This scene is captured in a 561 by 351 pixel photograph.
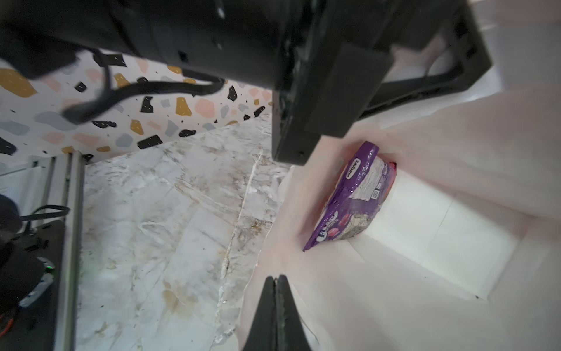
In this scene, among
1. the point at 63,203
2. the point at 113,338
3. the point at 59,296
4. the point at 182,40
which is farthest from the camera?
the point at 63,203

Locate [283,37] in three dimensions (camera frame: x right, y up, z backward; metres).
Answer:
(0.002, 0.043, -0.066)

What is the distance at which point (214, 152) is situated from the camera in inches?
18.93

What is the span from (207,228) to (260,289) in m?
0.158

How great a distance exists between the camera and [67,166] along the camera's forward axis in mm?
425

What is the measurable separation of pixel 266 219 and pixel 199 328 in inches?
6.56

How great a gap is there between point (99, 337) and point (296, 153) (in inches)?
12.45

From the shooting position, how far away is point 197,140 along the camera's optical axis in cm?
51.4

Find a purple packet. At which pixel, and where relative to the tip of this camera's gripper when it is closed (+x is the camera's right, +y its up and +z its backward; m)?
(352, 200), offset (0.088, 0.023, -0.135)

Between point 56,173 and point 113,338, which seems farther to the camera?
point 56,173

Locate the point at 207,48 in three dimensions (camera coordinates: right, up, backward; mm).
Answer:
(-24, 41, -69)

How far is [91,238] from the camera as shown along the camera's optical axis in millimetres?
311

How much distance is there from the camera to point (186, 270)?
0.923 ft

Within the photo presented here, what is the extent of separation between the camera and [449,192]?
276mm

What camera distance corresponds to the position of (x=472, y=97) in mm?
106

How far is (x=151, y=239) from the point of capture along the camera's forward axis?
31.3 cm

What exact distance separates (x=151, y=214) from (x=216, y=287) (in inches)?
7.00

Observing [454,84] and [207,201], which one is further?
[207,201]
